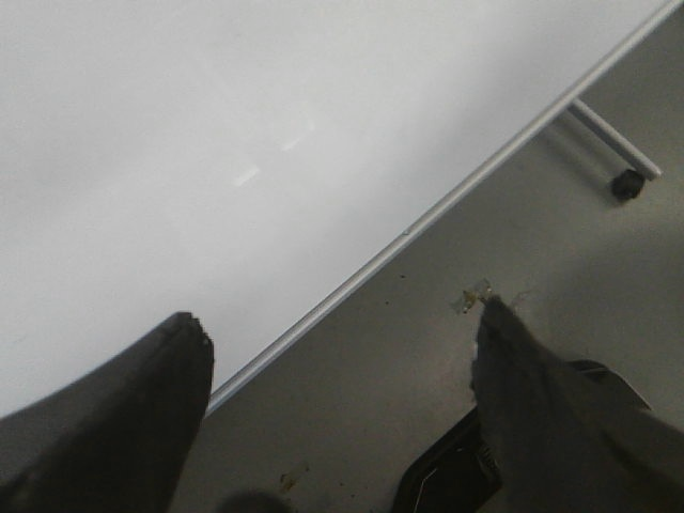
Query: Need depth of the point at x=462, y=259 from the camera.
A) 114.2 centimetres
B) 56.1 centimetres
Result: A)
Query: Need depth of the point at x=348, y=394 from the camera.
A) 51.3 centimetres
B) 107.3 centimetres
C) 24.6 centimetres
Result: B)
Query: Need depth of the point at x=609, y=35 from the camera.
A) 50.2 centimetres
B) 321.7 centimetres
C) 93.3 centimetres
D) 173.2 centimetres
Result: A)
